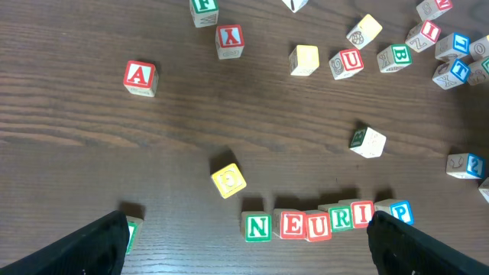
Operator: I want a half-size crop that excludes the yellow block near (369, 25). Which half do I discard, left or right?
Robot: right
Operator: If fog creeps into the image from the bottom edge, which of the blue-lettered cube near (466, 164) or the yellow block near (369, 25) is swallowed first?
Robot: the blue-lettered cube
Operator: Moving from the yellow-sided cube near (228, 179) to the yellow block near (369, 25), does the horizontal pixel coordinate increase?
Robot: yes
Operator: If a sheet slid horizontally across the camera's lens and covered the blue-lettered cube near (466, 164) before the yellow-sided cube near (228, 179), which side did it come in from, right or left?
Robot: right
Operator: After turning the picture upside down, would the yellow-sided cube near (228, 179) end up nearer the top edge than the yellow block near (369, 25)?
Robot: yes
